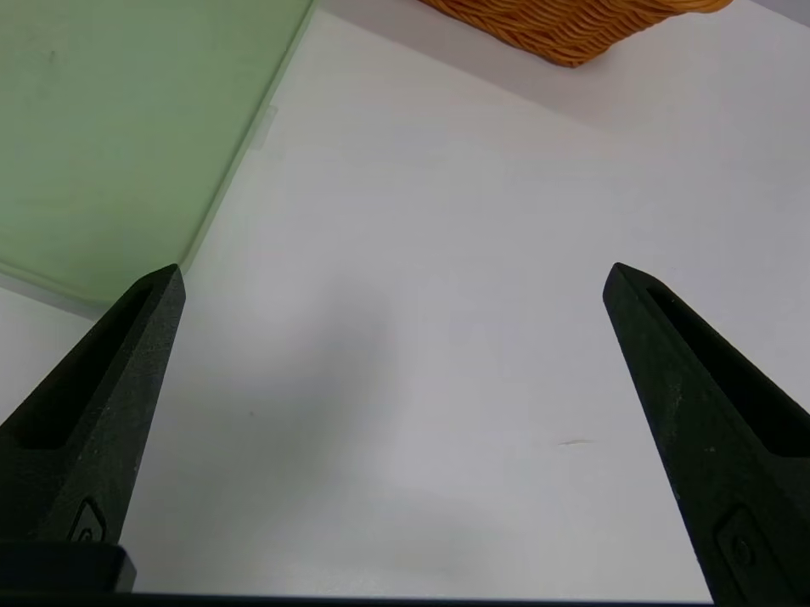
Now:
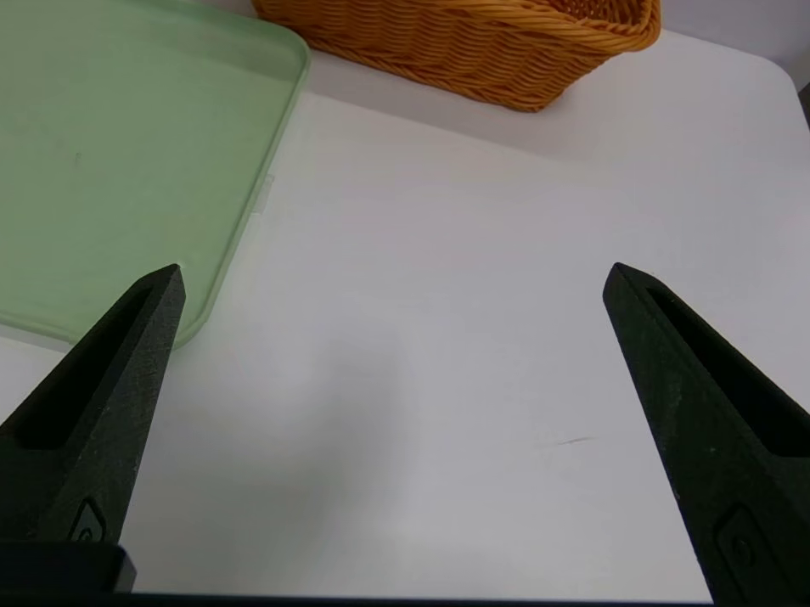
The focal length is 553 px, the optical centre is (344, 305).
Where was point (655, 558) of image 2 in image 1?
[636, 567]
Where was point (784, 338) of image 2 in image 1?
[796, 348]
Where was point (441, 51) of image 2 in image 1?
out of view
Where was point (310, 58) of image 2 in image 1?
out of view
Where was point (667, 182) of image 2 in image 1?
[702, 164]
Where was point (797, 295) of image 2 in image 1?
out of view
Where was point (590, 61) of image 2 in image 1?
[649, 17]
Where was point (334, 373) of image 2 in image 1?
[325, 343]
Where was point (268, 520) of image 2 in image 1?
[240, 499]
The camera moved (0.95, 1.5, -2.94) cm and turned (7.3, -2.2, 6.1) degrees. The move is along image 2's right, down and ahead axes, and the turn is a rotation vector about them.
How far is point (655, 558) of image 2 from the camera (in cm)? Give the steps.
Same point in image 1: (636, 567)
Lens distortion: small
Without the rotation = (636, 567) rotated by (-7.3, 2.2, -6.1) degrees = (719, 629)
Disparity in y = 629 - 558 = 71 px
Pixels from centre = 629 - 305 = 324 px
Depth = (focal length * move down - pixels from centre * move ahead) / disparity = (553 * 1.5 - 324 * (-2.94)) / 71 = (829.5 - (-952.56)) / 71 = 1782.06 / 71 = 25.1 cm
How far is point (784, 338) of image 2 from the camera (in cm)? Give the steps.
Same point in image 1: (796, 348)
Lens distortion: small
Without the rotation = (796, 348) rotated by (-7.3, 2.2, -6.1) degrees = (845, 370)
Disparity in x = 845 - 784 = 61 px
Pixels from centre = 845 - 344 = 501 px
Depth = (focal length * move right - pixels from centre * move ahead) / disparity = (553 * 0.95 - 501 * (-2.94)) / 61 = (525.35 - (-1472.94)) / 61 = 1998.29 / 61 = 32.8 cm
